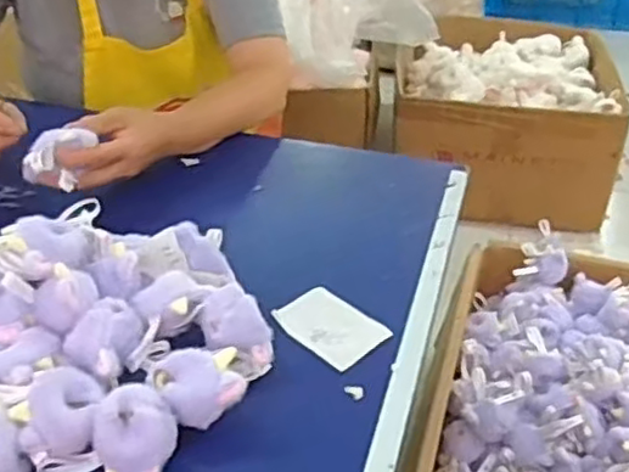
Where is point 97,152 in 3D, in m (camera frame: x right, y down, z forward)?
(-0.200, -0.077, 0.717)

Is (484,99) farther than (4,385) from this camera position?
Yes

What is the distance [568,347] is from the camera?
971 millimetres

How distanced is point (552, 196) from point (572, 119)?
0.620ft

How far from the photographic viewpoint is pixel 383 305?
0.636 meters

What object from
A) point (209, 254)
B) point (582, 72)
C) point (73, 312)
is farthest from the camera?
point (582, 72)

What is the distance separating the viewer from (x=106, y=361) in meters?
0.539

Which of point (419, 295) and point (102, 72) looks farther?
point (102, 72)

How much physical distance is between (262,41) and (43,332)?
1.642 ft

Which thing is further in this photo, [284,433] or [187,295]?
[187,295]

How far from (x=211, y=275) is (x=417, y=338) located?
0.572ft

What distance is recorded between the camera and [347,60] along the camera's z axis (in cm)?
162.1

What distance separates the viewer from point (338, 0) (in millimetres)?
1627

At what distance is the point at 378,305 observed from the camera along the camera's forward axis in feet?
2.090

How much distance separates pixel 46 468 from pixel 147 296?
14.6 centimetres

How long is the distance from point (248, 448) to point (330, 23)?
4.140 feet

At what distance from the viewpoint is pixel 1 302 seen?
21.84 inches

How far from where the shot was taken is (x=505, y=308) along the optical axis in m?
1.045

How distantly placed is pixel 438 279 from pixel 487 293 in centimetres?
47.5

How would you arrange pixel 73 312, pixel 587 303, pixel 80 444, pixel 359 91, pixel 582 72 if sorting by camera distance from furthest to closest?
pixel 582 72 > pixel 359 91 > pixel 587 303 > pixel 73 312 > pixel 80 444

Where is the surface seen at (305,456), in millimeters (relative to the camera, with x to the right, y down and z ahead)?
(-5, 148, 506)

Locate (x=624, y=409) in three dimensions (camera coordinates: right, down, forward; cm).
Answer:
(37.6, 21.0, 89.1)

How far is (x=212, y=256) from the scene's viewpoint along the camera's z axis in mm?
631
